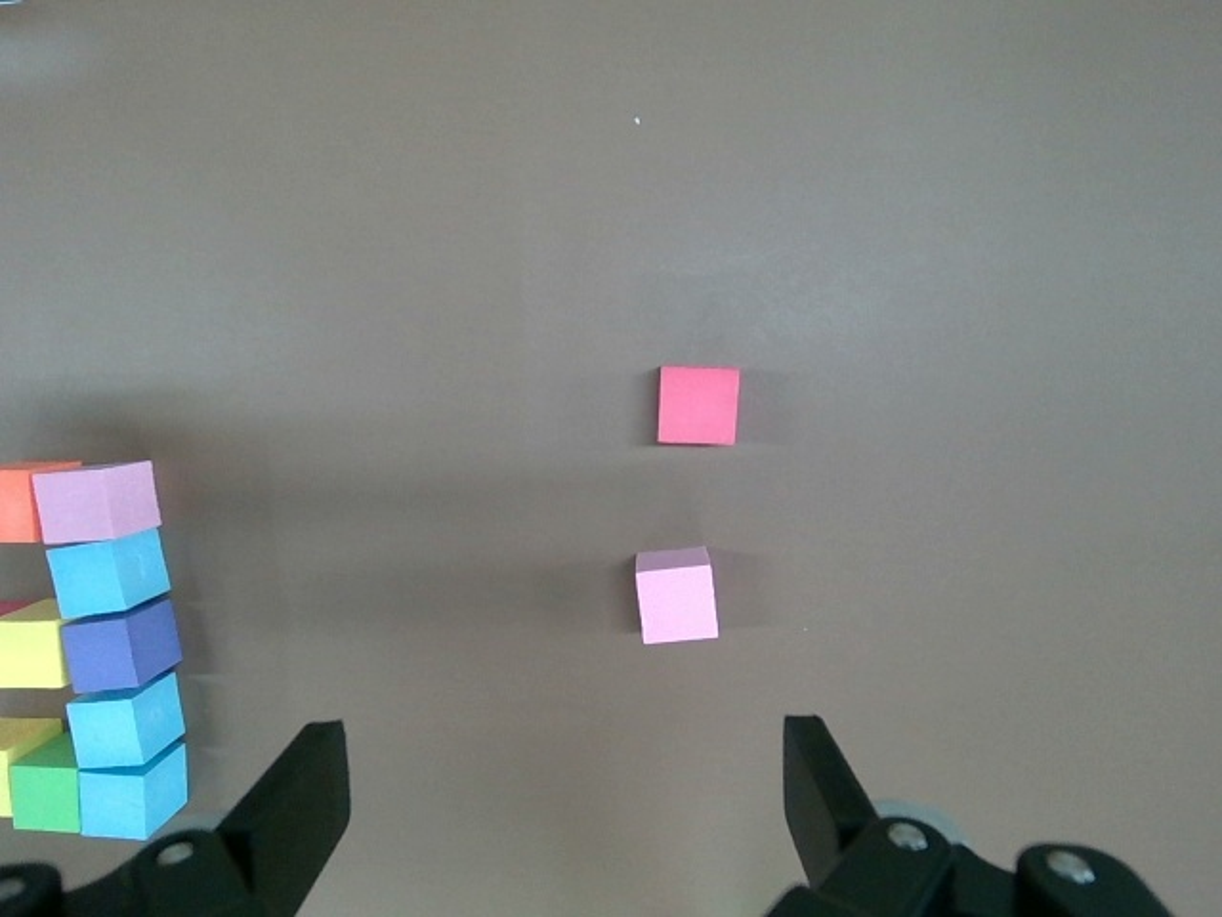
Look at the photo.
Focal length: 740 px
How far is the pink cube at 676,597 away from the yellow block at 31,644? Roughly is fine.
Roughly 55 cm.
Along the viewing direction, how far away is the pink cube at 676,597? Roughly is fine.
59 cm or so.
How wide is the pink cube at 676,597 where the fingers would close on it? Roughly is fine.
Maybe 6 cm.
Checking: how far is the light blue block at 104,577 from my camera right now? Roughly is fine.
The camera is 62 cm from the light blue block at 104,577.
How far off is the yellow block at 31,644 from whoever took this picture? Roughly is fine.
That's 63 cm.
